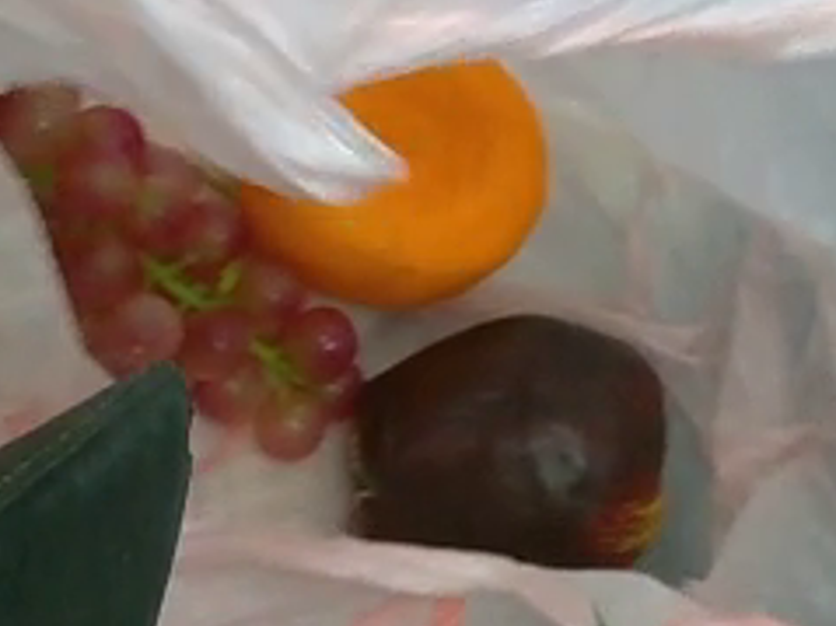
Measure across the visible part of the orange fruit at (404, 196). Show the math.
Actual size ≈ 7.8 cm
Edges: (310, 281), (523, 90)
Size in pixels = √((523 − 310)² + (281 − 90)²) = 286 px
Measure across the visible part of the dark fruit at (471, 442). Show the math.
Actual size ≈ 7.8 cm
Edges: (358, 442), (662, 442)
Size in pixels = 662 − 358 = 304 px
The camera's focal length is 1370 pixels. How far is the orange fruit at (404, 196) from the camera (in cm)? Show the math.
Distance = focal length × actual size ÷ size in pixels = 1370 × 7.8 ÷ 286 = 37.4 cm
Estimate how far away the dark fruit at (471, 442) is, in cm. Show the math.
Distance = focal length × actual size ÷ size in pixels = 1370 × 7.8 ÷ 304 = 35.2 cm
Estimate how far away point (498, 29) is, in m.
0.16
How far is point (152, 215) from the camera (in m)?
0.33
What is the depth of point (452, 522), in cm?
33.2
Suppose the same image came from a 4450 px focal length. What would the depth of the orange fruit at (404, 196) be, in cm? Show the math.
Distance = focal length × actual size ÷ size in pixels = 4450 × 7.8 ÷ 286 = 121.4 cm
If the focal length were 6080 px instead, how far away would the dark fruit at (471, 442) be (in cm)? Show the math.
Distance = focal length × actual size ÷ size in pixels = 6080 × 7.8 ÷ 304 = 156.0 cm
